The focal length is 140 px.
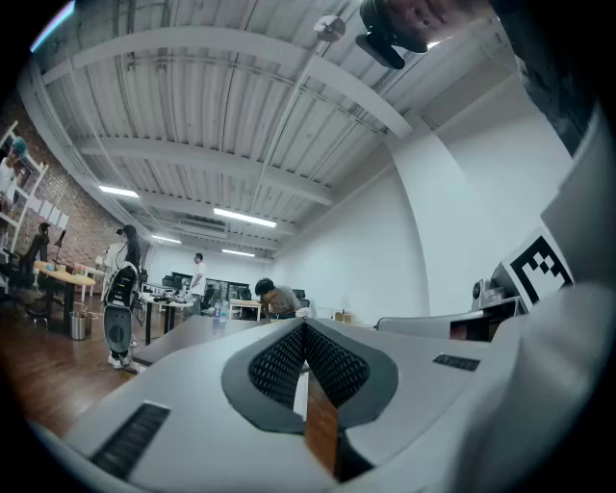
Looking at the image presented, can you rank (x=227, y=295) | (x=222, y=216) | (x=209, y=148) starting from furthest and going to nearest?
1. (x=227, y=295)
2. (x=222, y=216)
3. (x=209, y=148)

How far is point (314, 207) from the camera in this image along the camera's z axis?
338.0cm

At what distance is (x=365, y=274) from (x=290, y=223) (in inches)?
109.63

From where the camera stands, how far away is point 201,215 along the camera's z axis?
10.111ft

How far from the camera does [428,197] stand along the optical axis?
3.348 feet

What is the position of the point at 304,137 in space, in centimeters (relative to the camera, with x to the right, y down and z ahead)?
(-1.6, -147.9, 173.7)

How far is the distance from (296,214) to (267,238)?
6.963ft

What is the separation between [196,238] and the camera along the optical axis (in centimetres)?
467.2

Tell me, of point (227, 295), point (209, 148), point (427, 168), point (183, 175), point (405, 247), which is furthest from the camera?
point (227, 295)

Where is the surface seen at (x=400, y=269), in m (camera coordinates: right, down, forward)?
(1.054, 0.280, 1.426)

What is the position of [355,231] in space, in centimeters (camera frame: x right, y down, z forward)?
(77.3, -19.3, 217.2)

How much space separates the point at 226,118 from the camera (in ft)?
4.56

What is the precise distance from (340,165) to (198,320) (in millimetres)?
2796

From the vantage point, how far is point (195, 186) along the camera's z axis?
255.5cm

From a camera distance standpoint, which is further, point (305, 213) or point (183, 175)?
point (305, 213)

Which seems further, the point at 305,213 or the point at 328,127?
the point at 305,213

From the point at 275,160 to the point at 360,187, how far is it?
4.633 ft

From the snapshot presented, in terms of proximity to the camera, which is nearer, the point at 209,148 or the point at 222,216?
the point at 209,148

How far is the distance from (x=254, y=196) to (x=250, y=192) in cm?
62.1

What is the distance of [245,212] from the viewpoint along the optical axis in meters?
3.56

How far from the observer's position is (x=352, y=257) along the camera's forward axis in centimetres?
213.7

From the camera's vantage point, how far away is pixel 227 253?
16.992ft

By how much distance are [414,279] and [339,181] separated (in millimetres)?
2044
